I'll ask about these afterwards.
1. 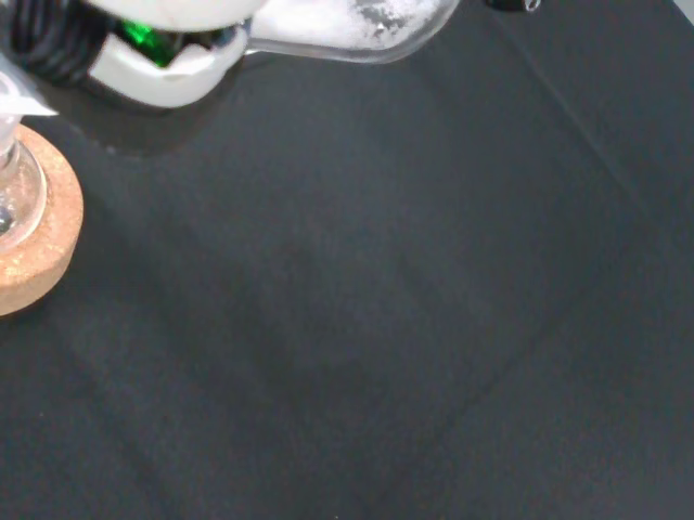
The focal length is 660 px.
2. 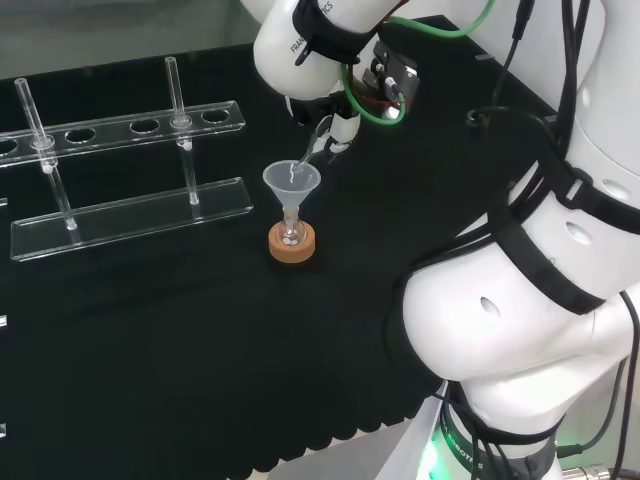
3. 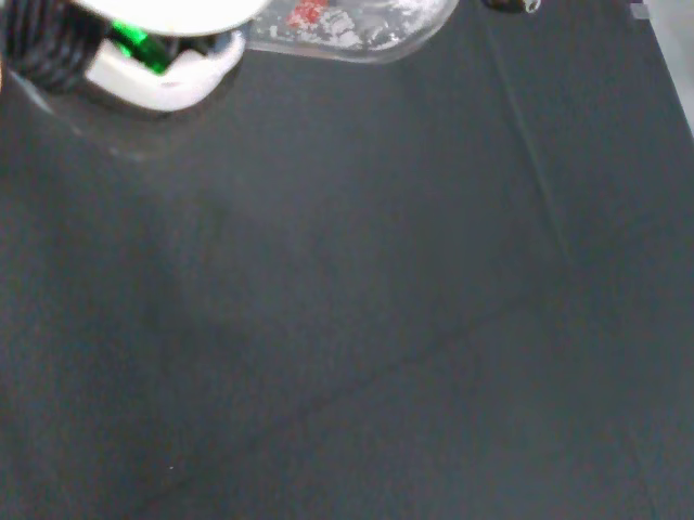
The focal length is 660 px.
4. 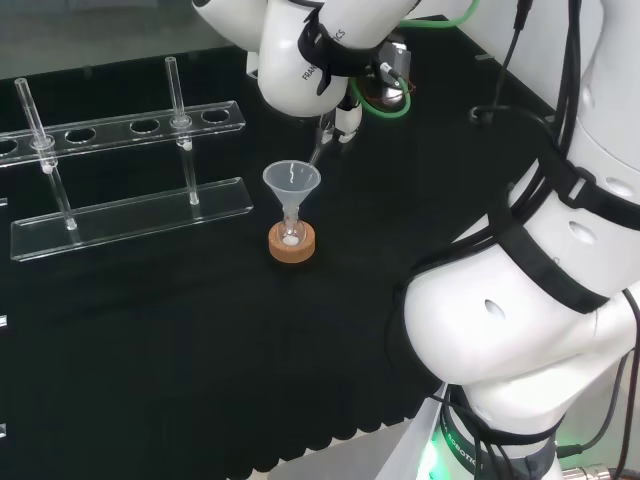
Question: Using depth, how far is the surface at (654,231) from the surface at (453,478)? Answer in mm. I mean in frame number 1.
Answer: 285 millimeters

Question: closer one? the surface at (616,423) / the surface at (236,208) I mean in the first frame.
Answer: the surface at (236,208)

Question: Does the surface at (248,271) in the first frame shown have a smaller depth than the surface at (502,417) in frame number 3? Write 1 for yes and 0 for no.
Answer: 1

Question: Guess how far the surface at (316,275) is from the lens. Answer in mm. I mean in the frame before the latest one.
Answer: 371 millimeters

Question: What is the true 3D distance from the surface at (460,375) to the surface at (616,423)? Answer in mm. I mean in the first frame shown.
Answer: 113 millimeters

